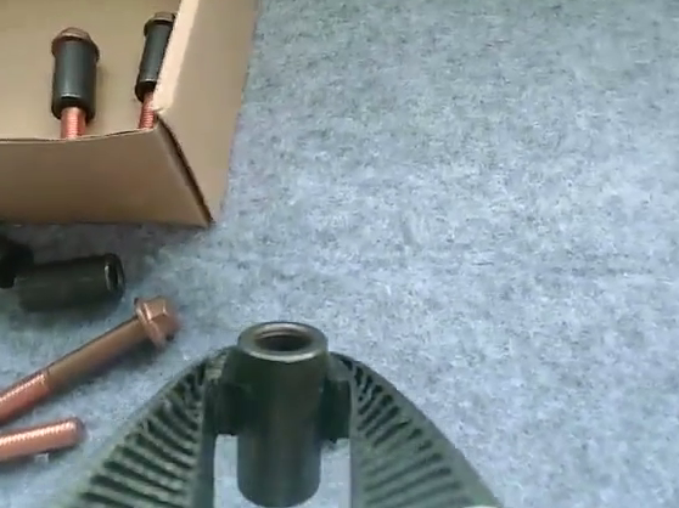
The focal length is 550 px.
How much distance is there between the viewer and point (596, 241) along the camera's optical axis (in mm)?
217

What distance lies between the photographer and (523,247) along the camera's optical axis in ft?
0.718

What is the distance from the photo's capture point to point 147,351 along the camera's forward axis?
21.0cm

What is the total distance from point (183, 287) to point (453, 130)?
0.441 ft

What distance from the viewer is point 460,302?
21.2 centimetres

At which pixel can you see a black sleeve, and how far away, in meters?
(275, 434), 0.110 meters

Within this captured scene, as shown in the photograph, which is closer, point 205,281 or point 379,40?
point 205,281

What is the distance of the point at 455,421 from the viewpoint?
0.632ft

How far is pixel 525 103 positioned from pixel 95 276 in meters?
0.194

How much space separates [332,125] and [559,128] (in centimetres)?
9.9

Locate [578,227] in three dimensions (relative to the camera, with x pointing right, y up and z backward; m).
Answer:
(0.094, 0.010, -0.221)

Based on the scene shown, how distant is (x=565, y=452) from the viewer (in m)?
0.185

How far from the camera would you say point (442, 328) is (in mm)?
208

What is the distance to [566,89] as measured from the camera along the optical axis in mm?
253

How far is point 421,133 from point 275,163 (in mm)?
66

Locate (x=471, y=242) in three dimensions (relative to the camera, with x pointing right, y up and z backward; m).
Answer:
(0.053, 0.005, -0.222)

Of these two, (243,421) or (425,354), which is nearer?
(243,421)

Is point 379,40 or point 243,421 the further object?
point 379,40
